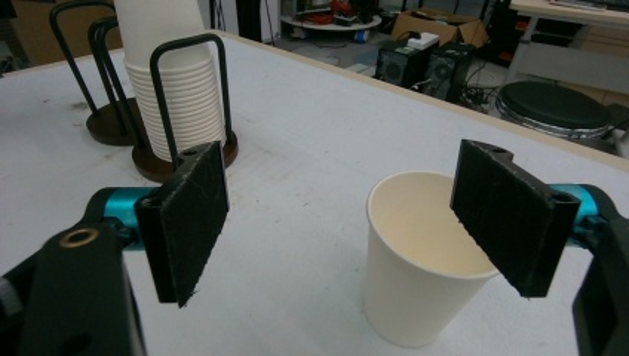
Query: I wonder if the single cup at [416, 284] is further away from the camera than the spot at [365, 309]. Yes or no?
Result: no
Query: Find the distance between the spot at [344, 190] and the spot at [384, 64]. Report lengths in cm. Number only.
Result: 149.1
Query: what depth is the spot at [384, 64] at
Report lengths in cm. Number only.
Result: 164.3
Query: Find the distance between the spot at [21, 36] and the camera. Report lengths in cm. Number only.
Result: 151.3
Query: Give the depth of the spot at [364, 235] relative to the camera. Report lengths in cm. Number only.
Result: 27.0
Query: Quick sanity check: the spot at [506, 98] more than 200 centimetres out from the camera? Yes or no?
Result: no
